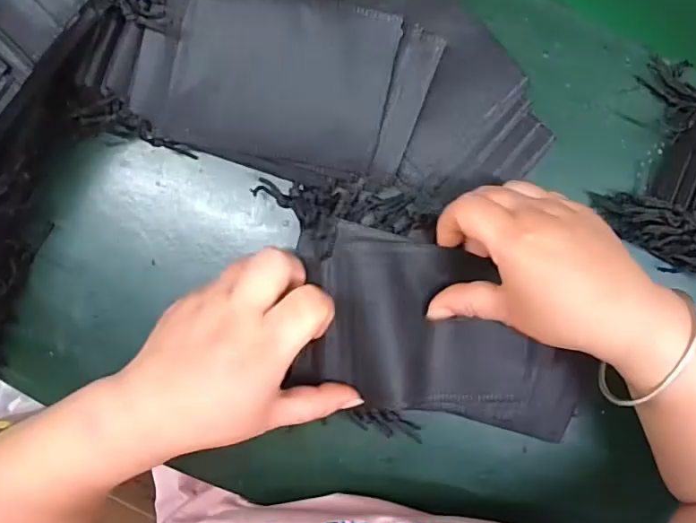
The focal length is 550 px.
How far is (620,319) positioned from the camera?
0.257 m

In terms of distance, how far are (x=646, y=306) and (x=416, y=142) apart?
174 millimetres

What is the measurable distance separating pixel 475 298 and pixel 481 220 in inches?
1.92

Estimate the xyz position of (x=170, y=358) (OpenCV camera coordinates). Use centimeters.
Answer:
(-9.1, 5.2, 27.2)

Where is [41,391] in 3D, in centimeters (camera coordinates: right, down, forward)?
(-22.1, 10.1, 34.8)

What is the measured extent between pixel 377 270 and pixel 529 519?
0.724 ft

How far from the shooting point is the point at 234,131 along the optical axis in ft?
1.025

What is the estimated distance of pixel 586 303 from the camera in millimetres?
261

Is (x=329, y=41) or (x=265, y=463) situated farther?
(x=265, y=463)

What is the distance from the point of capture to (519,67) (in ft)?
1.124

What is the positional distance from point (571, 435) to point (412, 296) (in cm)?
16.5

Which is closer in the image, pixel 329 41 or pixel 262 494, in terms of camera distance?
pixel 329 41

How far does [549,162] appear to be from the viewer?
0.350 m

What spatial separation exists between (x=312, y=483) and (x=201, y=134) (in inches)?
9.32

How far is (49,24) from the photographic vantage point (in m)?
0.249

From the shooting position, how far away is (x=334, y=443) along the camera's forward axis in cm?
34.8

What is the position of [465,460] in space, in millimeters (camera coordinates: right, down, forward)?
(80, 139, 357)

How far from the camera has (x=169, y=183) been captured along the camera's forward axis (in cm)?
34.6

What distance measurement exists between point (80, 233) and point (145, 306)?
6.8 cm

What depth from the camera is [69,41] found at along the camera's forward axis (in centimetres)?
26.6
